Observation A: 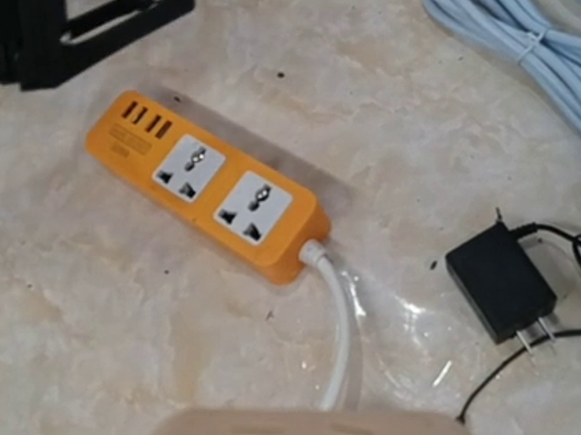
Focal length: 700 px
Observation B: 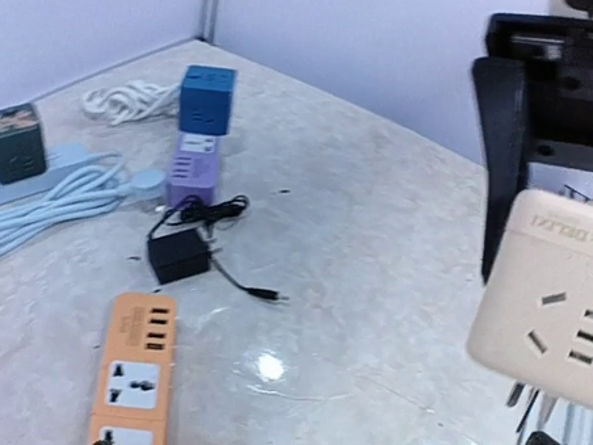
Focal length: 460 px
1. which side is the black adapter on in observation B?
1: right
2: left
2
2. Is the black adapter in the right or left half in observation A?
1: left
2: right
2
